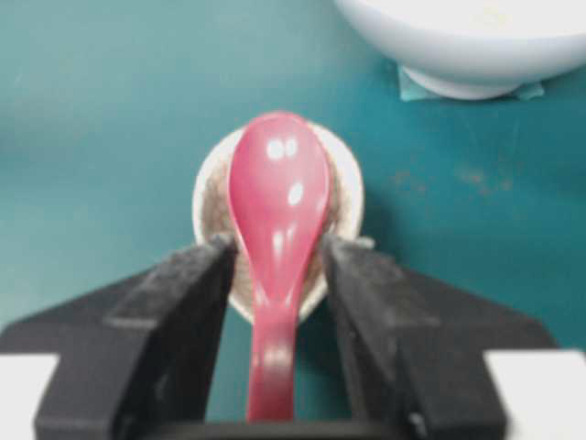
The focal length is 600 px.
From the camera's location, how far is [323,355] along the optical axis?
0.679ft

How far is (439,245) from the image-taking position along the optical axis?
231 millimetres

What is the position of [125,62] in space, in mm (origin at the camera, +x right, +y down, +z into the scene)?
(-84, -85, 307)

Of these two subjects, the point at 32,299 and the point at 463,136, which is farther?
the point at 463,136

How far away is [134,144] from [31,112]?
0.194 ft

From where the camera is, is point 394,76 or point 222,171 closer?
point 222,171

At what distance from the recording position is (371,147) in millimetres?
263

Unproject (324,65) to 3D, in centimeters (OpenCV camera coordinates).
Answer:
(1.8, -8.1, 29.7)

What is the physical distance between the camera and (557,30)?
0.654ft

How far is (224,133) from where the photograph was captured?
27.3 cm

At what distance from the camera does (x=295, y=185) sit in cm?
21.6

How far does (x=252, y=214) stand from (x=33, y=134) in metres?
0.133

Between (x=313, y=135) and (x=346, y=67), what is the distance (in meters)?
0.087

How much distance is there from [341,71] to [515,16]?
3.42 inches

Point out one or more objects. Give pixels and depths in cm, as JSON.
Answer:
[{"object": "spoon", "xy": [276, 211], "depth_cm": 21.1}]

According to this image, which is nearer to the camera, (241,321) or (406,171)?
(241,321)

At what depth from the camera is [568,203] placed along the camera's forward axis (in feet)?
0.785

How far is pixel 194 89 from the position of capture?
0.958 feet
